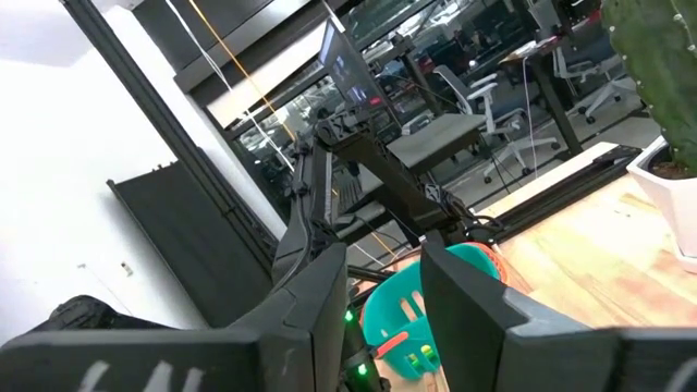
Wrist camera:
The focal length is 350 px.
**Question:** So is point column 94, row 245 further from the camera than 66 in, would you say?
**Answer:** Yes.

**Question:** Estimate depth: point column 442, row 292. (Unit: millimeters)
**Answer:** 86 mm.

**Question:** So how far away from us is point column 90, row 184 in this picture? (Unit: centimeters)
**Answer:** 285.7 cm.

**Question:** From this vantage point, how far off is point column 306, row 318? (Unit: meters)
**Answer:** 0.061 m.

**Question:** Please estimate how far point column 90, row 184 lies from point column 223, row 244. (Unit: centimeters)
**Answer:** 115.8 cm.

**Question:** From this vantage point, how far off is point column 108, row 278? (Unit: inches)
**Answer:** 105.5 in.

